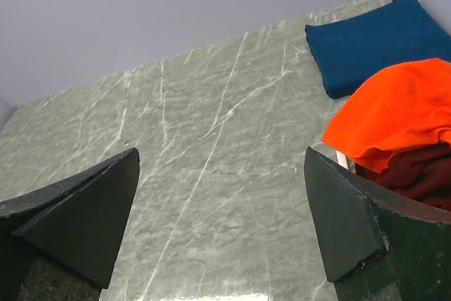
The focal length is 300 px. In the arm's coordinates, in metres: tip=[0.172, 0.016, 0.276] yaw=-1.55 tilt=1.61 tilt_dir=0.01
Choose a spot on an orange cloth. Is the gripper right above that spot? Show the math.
Orange cloth: at (408, 107)
Spot straight below the gripper: (312, 285)
Error right in the picture ~ 0.135 m
Error up in the picture ~ 0.112 m
Picture right, in the arm's axes = (cos(yaw), sin(yaw)) = (cos(-1.55), sin(-1.55)) = (0.021, -1.000)
Picture up, in the arm's axes = (-sin(yaw), cos(yaw)) = (1.000, 0.021)
Move = error right * picture right + error up * picture up = 0.135 * (0.021, -1.000) + 0.112 * (1.000, 0.021) = (0.115, -0.133) m
Target = tip + move = (0.172, 0.016) + (0.115, -0.133) = (0.287, -0.117) m
Length of the move = sqrt(0.115**2 + (-0.133)**2) = 0.176 m
Lined up (within 0.02 m)? 0.176 >= 0.02, so no
